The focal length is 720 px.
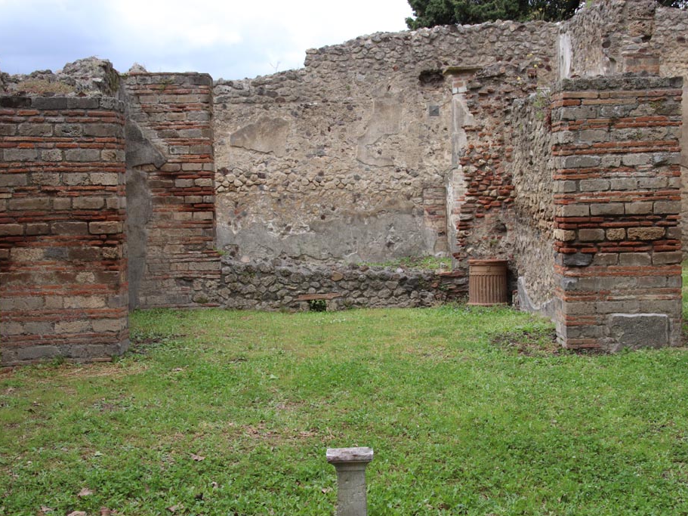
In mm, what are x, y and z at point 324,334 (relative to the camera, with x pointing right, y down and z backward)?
(-231, 899, -8467)

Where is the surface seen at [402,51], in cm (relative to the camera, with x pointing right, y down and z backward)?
(127, -451, -1569)

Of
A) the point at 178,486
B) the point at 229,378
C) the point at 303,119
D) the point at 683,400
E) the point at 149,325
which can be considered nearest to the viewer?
the point at 178,486

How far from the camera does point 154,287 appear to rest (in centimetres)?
1019

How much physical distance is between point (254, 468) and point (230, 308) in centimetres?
595

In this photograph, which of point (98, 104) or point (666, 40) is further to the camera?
point (666, 40)

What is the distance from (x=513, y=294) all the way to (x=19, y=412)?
6957 mm

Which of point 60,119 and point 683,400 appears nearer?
point 683,400

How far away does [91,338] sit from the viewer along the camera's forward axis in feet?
23.4

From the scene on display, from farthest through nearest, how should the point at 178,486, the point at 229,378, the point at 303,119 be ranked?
the point at 303,119 > the point at 229,378 > the point at 178,486

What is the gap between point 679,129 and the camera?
275 inches

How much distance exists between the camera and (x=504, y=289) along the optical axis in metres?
10.4

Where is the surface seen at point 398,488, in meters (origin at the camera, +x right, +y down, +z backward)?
(0.32, 1.36, -4.22)

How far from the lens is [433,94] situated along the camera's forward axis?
51.7 ft

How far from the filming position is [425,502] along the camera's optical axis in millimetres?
4062

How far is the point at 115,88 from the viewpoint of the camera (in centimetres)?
994

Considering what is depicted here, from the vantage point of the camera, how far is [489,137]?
1055 cm

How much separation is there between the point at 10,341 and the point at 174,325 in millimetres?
2214

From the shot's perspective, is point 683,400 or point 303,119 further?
point 303,119

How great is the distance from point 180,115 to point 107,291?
148 inches

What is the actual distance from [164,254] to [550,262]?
5.27 m

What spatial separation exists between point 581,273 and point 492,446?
283 cm

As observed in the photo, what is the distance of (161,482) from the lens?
14.4 feet
